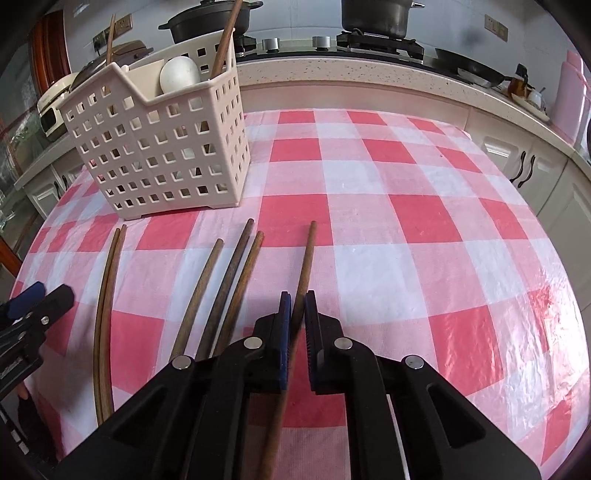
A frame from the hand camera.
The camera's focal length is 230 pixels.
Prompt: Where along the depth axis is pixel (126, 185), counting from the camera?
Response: 15.6 centimetres from the camera.

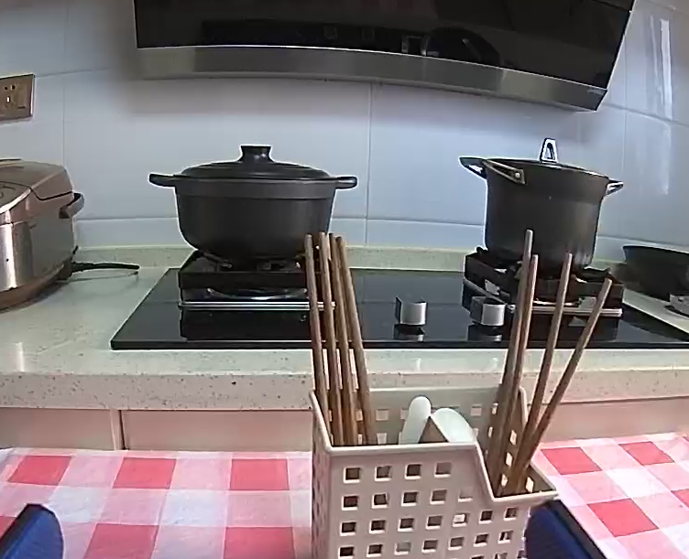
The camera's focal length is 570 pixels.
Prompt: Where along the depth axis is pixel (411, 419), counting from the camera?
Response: 34.9 centimetres from the camera.

